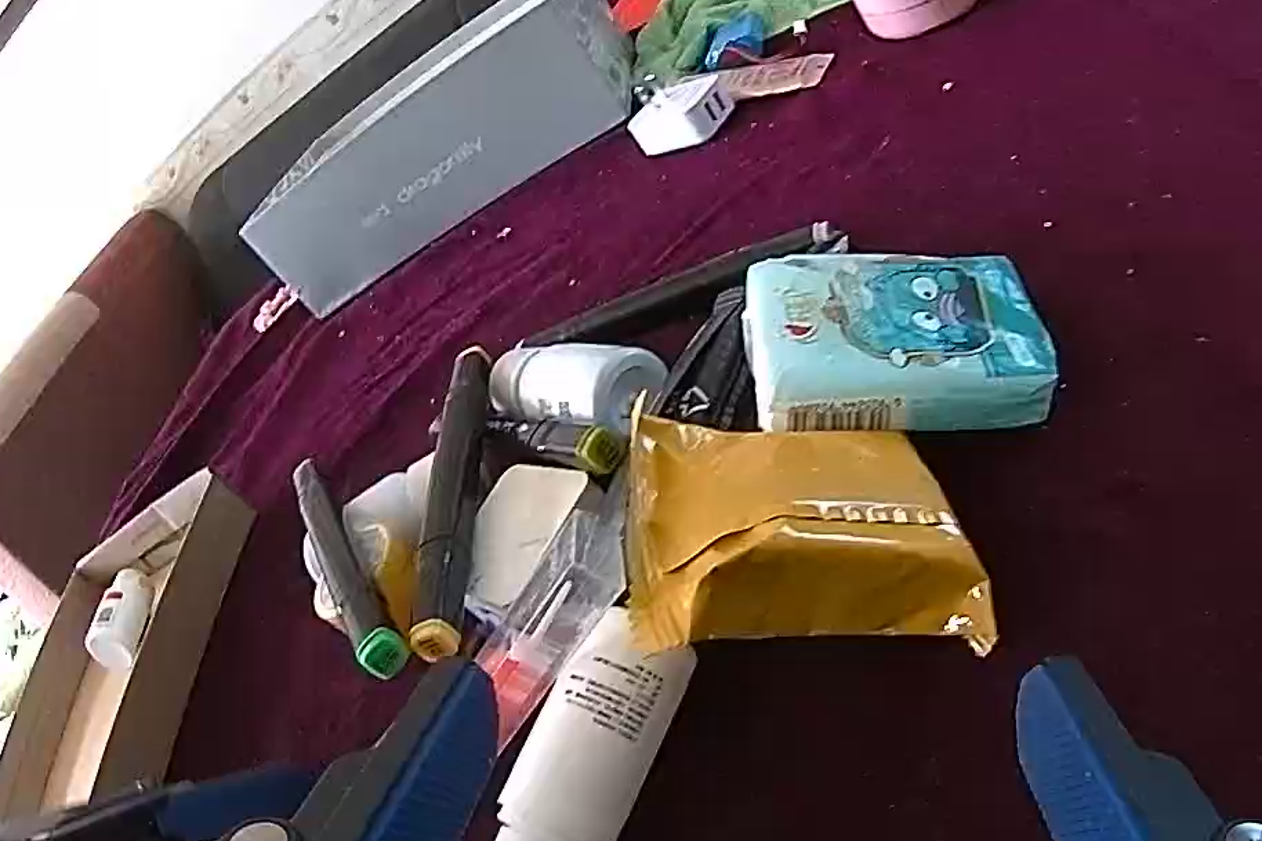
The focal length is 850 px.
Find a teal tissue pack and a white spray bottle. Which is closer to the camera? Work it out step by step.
Teal tissue pack: pixel (894, 341), depth ~ 20.5 cm
White spray bottle: pixel (576, 776), depth ~ 17.6 cm
Comparison: 17.6 < 20.5
Closer to the camera: white spray bottle
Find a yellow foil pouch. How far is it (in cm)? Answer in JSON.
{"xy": [797, 542], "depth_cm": 16.2}
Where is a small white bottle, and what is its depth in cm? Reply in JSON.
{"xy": [113, 611], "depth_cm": 37.0}
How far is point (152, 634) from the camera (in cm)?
32.1
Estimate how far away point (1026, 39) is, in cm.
33.8
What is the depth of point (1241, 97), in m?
0.242
